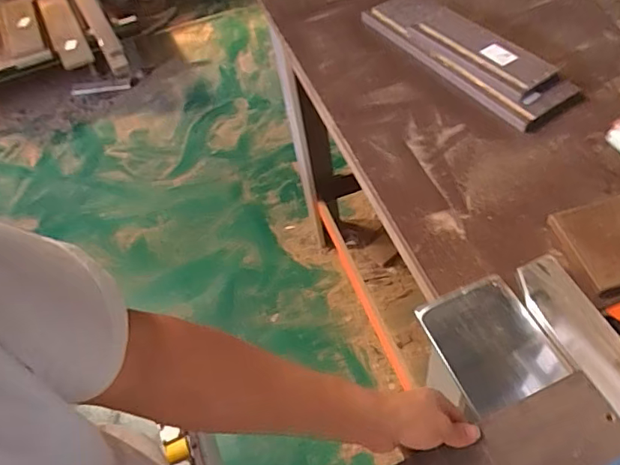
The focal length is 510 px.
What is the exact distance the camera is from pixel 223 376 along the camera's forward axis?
48.2 cm

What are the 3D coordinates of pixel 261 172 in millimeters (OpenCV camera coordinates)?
(-183, -232, 2069)

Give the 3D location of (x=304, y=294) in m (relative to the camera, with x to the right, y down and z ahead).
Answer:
(-0.012, 0.207, 1.710)

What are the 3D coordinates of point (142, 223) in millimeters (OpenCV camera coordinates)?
(-612, -31, 1992)

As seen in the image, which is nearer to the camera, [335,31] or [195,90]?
[335,31]

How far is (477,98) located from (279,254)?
3.367ft

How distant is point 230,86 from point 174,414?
82.76 inches

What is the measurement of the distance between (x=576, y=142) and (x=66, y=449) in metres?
0.845

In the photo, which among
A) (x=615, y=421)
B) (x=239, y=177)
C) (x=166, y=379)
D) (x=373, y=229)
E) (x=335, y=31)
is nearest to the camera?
(x=166, y=379)

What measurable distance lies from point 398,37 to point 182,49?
5.907ft

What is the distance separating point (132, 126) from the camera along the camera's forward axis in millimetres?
2307

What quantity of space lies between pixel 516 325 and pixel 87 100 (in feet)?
7.671

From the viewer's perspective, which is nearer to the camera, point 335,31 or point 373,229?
point 335,31

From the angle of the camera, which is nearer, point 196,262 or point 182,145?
point 196,262

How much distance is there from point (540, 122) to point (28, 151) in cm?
222.9

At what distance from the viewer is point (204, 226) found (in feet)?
6.391

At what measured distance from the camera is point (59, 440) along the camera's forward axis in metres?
0.325

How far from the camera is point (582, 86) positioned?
37.36 inches

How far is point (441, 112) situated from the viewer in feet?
3.019

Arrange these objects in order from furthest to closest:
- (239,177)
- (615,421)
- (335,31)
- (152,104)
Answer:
(152,104) > (239,177) > (335,31) > (615,421)

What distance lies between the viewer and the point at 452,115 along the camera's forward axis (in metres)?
0.909

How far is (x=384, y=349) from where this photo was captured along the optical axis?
1558 millimetres

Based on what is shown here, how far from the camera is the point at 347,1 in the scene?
117.1 cm
